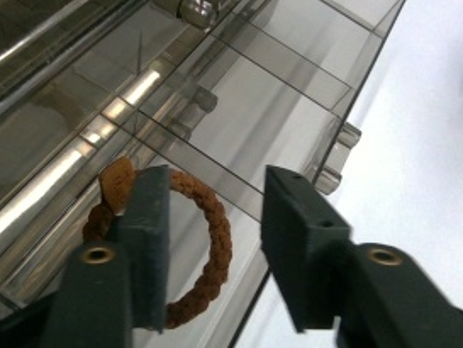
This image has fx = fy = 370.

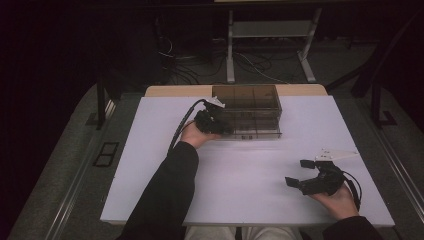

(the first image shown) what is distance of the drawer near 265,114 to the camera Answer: Around 22 cm.
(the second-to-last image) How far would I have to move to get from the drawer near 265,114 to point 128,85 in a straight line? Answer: Somewhere around 12 cm.
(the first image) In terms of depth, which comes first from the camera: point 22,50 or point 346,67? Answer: The nearer one is point 22,50.
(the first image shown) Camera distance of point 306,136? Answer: Close to 22 cm.
